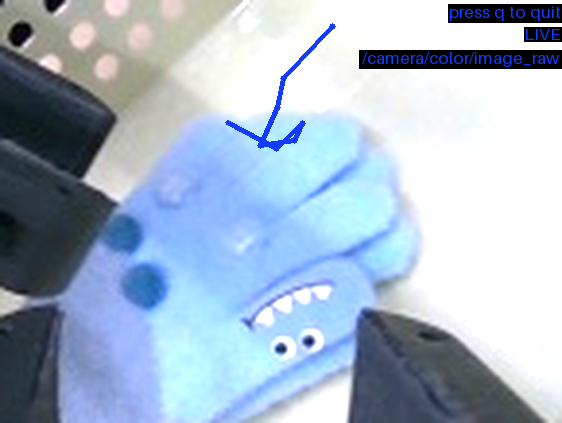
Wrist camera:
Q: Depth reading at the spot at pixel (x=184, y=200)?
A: 244 mm or so.
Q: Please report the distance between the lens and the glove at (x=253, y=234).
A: I'd say 232 mm.
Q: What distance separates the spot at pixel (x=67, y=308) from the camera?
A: 231 mm from the camera.
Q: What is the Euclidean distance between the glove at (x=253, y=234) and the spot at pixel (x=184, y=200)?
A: My estimate is 25 mm.
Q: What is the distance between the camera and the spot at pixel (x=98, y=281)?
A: The spot at pixel (x=98, y=281) sits about 232 mm away.
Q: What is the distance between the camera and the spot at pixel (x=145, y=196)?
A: Looks like 249 mm.
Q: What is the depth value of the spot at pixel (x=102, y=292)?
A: Around 230 mm.
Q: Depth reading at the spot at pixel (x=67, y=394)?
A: 218 mm, roughly.
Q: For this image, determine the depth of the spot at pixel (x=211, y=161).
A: Maybe 256 mm.
